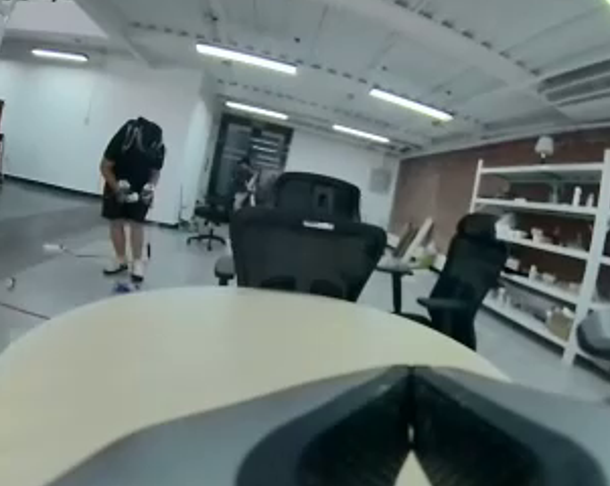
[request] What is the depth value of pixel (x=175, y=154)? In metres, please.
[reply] Close to 4.144 metres.
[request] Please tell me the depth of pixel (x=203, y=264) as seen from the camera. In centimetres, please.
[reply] Maybe 334.3 centimetres.
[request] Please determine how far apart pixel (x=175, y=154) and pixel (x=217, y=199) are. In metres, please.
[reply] Somewhere around 0.900 metres.
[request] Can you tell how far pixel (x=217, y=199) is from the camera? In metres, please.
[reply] About 4.712 metres.
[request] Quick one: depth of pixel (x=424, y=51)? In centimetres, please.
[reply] Close to 237.2 centimetres.
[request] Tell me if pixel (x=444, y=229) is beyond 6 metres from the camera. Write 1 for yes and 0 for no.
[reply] 0
